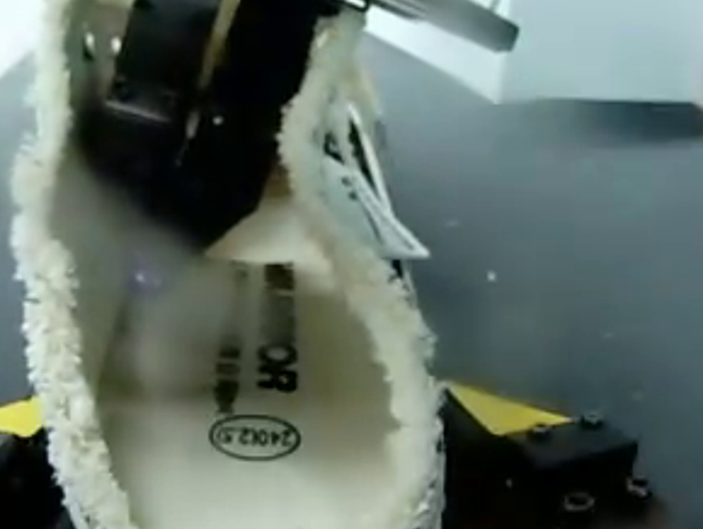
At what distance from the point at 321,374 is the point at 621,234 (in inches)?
6.78

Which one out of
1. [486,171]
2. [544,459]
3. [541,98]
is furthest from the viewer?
[541,98]

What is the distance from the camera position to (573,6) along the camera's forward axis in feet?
1.052

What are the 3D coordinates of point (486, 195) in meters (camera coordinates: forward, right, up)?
(0.231, 0.063, 0.031)

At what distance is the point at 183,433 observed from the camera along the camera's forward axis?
0.294 ft

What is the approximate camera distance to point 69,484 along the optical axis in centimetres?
6.6

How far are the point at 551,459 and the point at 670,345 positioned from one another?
0.111 metres

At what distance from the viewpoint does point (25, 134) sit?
262 millimetres

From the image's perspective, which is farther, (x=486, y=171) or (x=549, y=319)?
(x=486, y=171)

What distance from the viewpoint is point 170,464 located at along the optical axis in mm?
83

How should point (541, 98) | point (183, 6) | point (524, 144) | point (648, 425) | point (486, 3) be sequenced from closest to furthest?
1. point (183, 6)
2. point (648, 425)
3. point (524, 144)
4. point (486, 3)
5. point (541, 98)

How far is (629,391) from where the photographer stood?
0.455 feet

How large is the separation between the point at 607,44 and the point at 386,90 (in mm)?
194

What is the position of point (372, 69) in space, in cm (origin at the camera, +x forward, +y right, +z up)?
(39.4, 2.0, 15.6)

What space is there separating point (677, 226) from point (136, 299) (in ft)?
0.795

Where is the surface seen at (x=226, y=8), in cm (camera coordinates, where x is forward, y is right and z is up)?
(10.1, -2.6, 5.6)

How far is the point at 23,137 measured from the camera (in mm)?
260

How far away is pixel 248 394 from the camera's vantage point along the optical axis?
100 millimetres

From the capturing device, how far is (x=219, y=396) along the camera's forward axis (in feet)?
0.324

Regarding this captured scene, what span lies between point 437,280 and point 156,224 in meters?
0.099

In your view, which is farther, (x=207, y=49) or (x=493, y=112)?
(x=493, y=112)

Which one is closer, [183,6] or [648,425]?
[183,6]

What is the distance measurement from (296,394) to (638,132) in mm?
342
